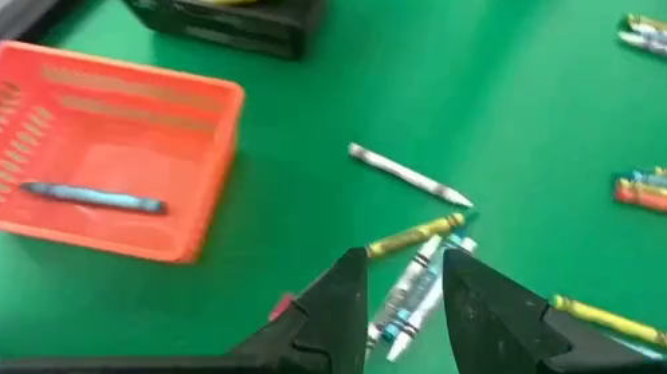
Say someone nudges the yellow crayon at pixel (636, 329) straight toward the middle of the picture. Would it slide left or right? left
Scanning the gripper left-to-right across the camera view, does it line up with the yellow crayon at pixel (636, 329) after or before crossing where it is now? after
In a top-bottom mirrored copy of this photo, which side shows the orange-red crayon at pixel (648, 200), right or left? right
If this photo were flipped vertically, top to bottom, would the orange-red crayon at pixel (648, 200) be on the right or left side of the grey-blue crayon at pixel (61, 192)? right
